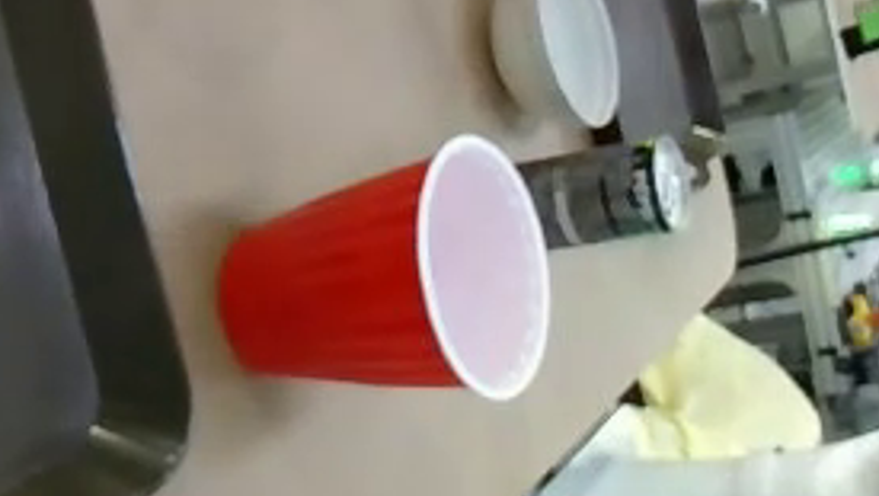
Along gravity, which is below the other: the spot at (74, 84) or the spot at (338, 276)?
The spot at (74, 84)
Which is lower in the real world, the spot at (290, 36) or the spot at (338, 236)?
The spot at (290, 36)
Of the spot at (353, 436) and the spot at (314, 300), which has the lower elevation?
The spot at (353, 436)
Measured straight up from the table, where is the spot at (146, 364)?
About 0.018 m
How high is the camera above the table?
About 0.296 m
